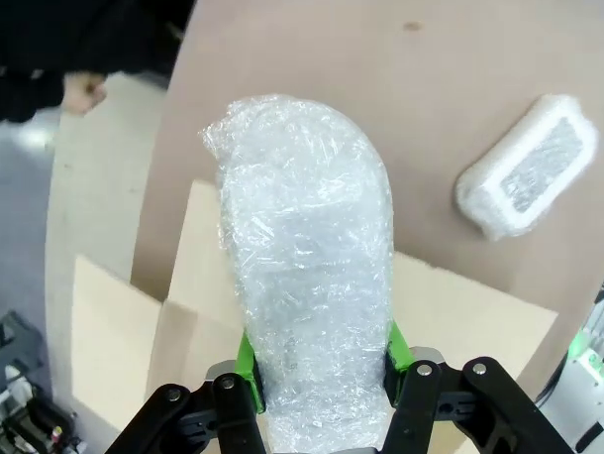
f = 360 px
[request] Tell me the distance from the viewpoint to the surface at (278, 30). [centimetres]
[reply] 34.3
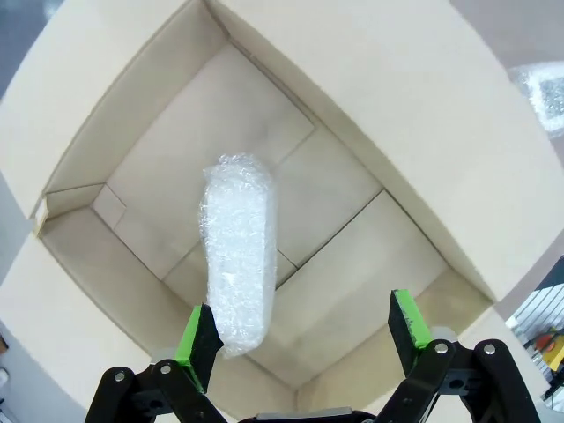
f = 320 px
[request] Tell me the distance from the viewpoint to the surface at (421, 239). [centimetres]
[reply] 31.9
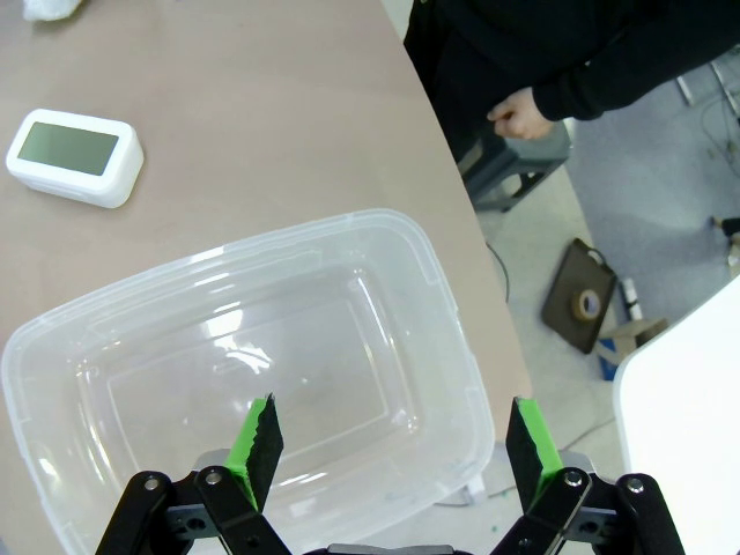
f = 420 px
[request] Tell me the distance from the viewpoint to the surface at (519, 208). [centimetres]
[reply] 149.1
